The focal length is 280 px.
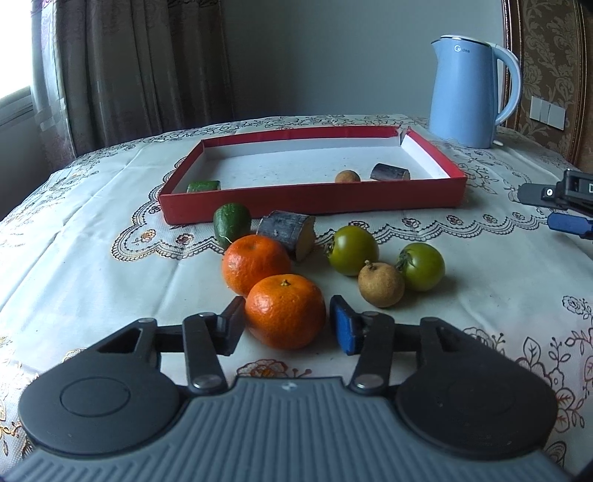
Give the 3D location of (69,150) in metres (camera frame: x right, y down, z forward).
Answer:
(-0.641, -0.250, 0.591)

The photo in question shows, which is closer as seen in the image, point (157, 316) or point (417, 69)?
point (157, 316)

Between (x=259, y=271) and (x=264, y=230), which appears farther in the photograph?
(x=264, y=230)

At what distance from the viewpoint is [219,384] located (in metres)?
0.06

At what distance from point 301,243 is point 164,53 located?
1005mm

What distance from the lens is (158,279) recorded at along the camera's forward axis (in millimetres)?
199

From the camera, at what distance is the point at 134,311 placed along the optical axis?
0.17 m

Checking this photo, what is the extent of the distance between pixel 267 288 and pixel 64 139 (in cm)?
83.7

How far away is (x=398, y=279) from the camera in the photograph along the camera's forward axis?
6.24 inches

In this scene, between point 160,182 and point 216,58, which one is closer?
point 160,182

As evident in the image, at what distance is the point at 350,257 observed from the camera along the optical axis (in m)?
0.18

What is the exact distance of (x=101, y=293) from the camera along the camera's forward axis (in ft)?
0.61

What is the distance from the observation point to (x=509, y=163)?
386mm

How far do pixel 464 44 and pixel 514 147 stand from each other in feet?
0.94

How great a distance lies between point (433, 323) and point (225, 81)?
1401mm

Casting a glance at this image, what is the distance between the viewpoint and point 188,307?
175 mm

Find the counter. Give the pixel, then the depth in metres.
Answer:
[93, 267], 0.212 metres

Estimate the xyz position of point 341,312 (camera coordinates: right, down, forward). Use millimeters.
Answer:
(23, 34, 118)
